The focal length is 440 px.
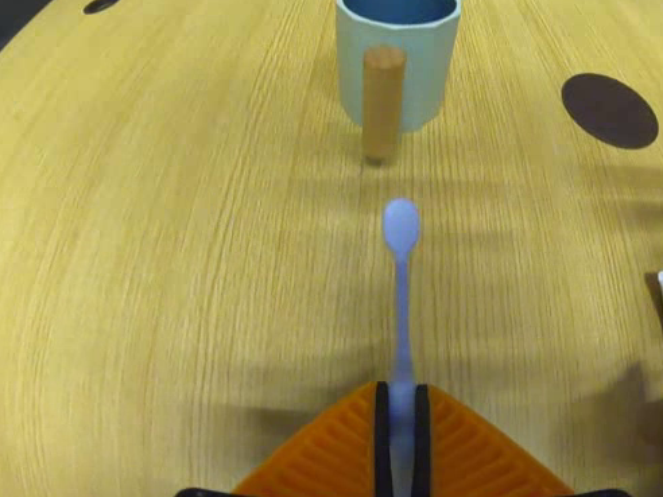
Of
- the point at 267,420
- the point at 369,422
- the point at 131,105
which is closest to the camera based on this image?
the point at 369,422

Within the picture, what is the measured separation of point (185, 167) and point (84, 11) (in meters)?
0.355

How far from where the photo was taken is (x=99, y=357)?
0.205 m

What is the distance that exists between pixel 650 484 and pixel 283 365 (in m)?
0.207

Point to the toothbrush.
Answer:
[399, 305]

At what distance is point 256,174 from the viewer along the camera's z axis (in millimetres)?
251

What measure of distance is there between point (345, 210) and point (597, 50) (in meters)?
0.295

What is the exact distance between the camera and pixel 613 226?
0.713 ft

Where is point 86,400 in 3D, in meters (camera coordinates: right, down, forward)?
(-0.136, 0.096, 0.194)

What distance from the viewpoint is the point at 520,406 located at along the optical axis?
0.180 meters

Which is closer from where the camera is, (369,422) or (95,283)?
(369,422)

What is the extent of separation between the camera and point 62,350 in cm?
20.8

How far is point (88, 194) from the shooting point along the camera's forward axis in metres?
0.255

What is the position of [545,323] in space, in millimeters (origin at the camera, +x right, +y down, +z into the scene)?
(106, 46, 197)

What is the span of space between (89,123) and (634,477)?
43.9cm

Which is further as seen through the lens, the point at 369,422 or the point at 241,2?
the point at 241,2

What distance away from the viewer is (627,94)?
266 mm

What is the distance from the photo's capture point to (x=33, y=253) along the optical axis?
23.8cm
